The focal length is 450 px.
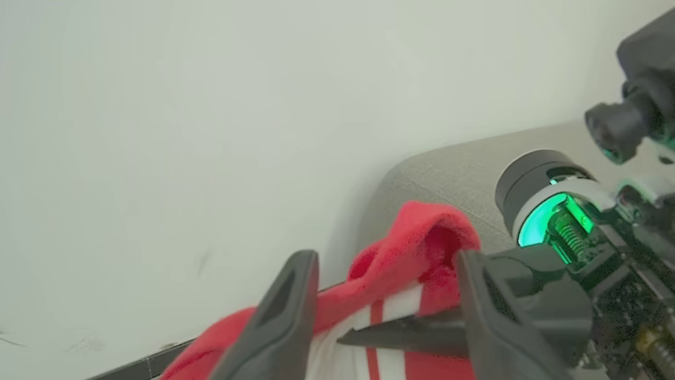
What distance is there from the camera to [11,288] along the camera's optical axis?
0.557 m

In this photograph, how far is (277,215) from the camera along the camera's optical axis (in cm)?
72.8

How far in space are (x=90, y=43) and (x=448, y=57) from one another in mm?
531

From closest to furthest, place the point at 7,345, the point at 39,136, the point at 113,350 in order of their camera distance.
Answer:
the point at 39,136 < the point at 7,345 < the point at 113,350

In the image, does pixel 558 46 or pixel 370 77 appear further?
pixel 558 46

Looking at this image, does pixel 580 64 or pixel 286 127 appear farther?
pixel 580 64

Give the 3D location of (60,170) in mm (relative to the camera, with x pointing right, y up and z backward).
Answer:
(-305, 21, -532)

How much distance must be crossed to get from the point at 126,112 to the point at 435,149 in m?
0.480

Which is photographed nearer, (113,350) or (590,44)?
(113,350)

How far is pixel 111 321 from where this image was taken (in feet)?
2.136

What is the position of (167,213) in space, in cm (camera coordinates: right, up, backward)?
(-22.4, -3.2, -62.7)

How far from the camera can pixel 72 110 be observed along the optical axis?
1.685ft

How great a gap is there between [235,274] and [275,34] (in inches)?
14.69

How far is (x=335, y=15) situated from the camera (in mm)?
624

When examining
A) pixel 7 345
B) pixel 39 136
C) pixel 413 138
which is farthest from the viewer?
pixel 413 138

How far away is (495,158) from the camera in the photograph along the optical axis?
698 millimetres

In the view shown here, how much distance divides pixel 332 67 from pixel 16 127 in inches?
14.88

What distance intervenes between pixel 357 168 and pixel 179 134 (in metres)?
0.298

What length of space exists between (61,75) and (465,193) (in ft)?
1.629

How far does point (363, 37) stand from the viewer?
2.177 ft

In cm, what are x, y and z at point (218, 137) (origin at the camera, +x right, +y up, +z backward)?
(-15.4, 6.9, -61.7)

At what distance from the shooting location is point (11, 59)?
1.526 ft

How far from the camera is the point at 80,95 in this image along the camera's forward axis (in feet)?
1.676
